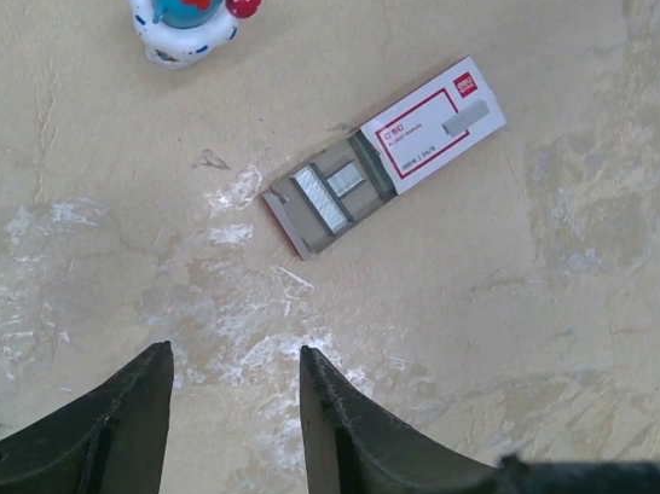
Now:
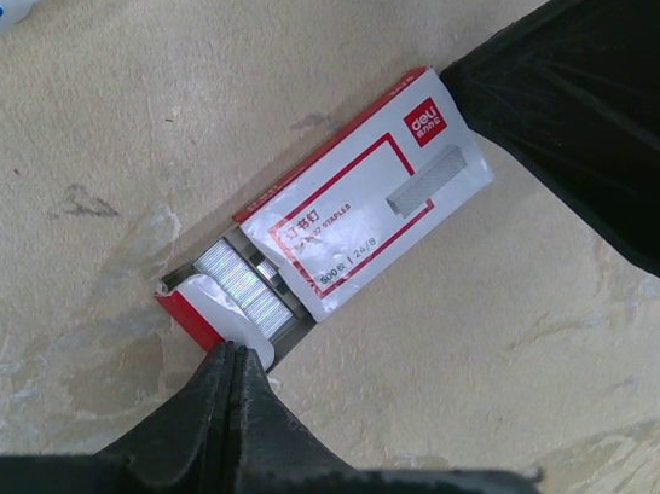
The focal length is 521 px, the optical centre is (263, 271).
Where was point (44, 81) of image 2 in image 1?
[199, 95]
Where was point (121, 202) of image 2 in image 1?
[231, 161]
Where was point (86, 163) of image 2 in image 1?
[215, 139]
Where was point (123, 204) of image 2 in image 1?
[232, 163]
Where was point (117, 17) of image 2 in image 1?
[239, 66]
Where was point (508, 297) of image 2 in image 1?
[469, 253]
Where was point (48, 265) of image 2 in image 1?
[188, 192]
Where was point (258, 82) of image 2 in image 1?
[310, 104]
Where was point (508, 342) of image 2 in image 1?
[471, 285]
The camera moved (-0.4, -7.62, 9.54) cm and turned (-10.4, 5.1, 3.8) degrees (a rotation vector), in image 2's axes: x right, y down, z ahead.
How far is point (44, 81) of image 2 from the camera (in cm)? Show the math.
Same point in image 1: (199, 95)
Lens distortion: small
Without the rotation = (199, 95) rotated by (10.4, -5.1, -3.8) degrees = (128, -16)
Parallax in y = -16 - 81 = -97 px
Pixels from centre = -16 - 271 = -287 px
Depth = (focal length * move down - pixels from centre * move ahead) / parallax = (521 * (-7.62) - (-287) * 9.54) / (-97) = (-3970.02 - (-2737.98)) / (-97) = -1232.04 / (-97) = 12.7 cm
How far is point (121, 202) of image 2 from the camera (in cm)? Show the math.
Same point in image 1: (231, 161)
Lens distortion: small
Without the rotation = (231, 161) rotated by (10.4, -5.1, -3.8) degrees = (170, 60)
Parallax in y = 60 - 202 = -142 px
Pixels from centre = 60 - 271 = -211 px
Depth = (focal length * move down - pixels from centre * move ahead) / parallax = (521 * (-7.62) - (-211) * 9.54) / (-142) = (-3970.02 - (-2012.94)) / (-142) = -1957.08 / (-142) = 13.8 cm
